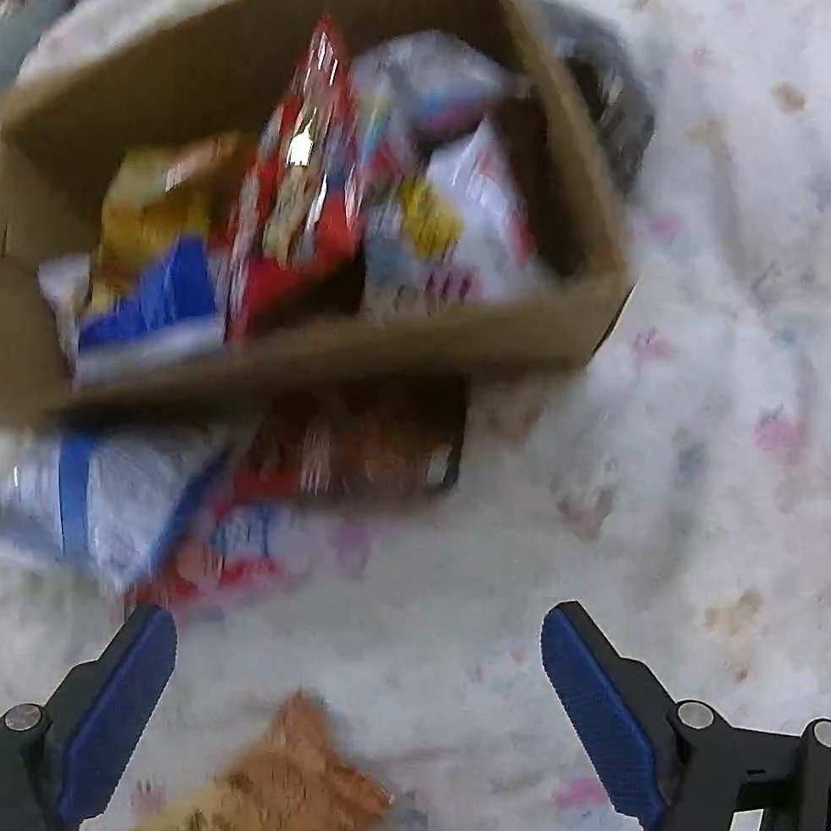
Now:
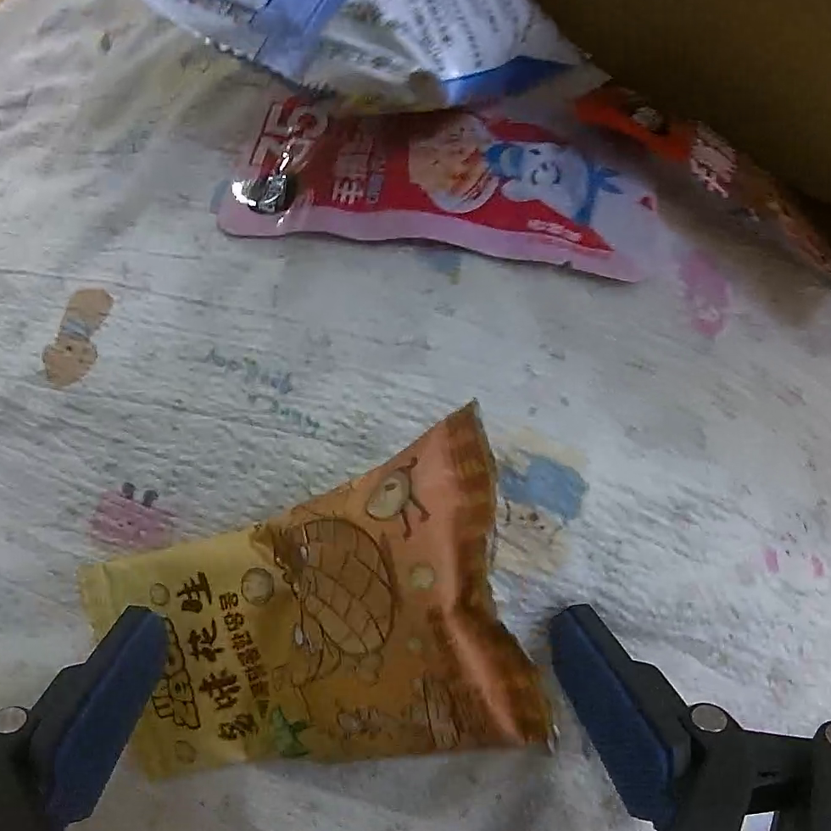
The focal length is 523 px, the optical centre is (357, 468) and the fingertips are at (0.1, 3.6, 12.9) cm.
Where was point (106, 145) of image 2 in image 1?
[46, 606]
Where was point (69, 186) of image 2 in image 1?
[40, 634]
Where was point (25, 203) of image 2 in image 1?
[22, 649]
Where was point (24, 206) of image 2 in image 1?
[23, 651]
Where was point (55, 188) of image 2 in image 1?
[33, 637]
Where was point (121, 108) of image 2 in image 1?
[41, 582]
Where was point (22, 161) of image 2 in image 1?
[6, 621]
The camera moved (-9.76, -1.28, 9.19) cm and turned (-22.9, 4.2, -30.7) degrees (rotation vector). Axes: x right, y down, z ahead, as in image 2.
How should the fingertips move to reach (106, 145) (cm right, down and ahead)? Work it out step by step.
Match in image 1: (46, 606)
Lens distortion: too large to triangulate
Estimated depth ≈ 13.6 cm
Right of the camera ≈ -8.5 cm
Down from the camera ≈ -10.9 cm
From the fingertips = (right, down, depth) - fingertips = (-8.5, -10.9, 13.6) - (0.1, 3.6, 12.9) = (-8.6, -14.5, 0.7) cm
If I closed now, would that point be between the fingertips? no
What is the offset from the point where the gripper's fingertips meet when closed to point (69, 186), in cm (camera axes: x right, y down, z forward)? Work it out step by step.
Match in image 1: (40, 634)
Lens distortion: too large to triangulate
Estimated depth ≈ 13.6 cm
Right of the camera ≈ -9.6 cm
Down from the camera ≈ -9.4 cm
From the fingertips = (right, down, depth) - fingertips = (-9.6, -9.4, 13.6) - (0.1, 3.6, 12.9) = (-9.7, -13.0, 0.7) cm
If I closed now, would that point be between the fingertips? no
